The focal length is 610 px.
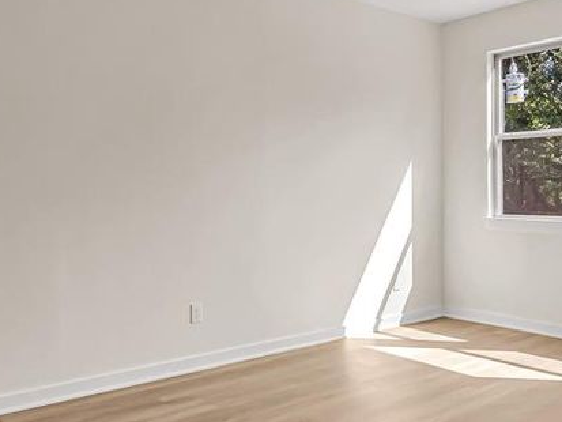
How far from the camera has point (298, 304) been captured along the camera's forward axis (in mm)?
4379

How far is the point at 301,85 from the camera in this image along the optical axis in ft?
14.3

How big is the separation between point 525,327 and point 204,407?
287cm

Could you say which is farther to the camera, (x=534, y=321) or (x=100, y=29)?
(x=534, y=321)

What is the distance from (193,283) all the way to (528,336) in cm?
261

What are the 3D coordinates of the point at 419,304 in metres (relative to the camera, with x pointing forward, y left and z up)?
(5.26, -1.18, -0.79)

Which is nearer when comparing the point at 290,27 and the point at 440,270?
the point at 290,27

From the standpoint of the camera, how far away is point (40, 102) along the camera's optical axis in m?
3.16

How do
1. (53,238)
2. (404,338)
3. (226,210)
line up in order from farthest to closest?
(404,338)
(226,210)
(53,238)

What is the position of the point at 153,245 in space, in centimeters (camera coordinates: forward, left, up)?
(360, 75, -20)

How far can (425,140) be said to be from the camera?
17.4 ft

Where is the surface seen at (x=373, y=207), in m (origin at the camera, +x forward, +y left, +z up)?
(4.86, -0.73, 0.03)

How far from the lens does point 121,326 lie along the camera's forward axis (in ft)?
11.4

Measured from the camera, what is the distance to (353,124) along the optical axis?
4721 millimetres

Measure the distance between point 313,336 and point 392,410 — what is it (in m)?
1.36

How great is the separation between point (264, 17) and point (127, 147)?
54.4 inches

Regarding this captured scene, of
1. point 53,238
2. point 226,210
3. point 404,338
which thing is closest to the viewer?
point 53,238

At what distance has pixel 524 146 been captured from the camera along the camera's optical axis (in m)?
4.98

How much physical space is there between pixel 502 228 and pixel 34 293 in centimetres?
361

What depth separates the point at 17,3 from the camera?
3.08m

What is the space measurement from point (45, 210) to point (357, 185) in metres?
2.41

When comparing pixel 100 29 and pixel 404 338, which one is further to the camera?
pixel 404 338

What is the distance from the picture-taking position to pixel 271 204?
4195 millimetres
